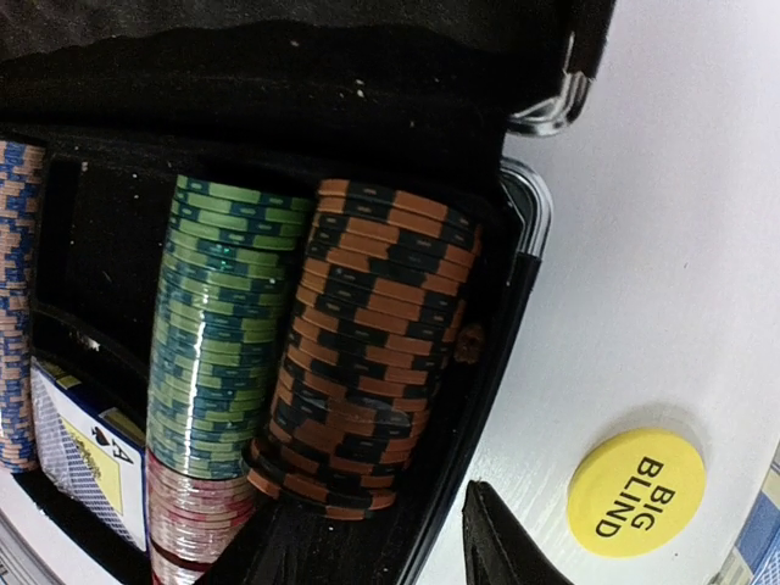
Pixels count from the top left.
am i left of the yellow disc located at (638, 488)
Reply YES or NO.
YES.

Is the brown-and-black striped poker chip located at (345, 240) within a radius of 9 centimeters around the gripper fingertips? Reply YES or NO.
YES.

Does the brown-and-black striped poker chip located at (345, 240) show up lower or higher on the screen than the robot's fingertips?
Higher.

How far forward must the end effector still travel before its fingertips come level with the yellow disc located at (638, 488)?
0.007 meters.

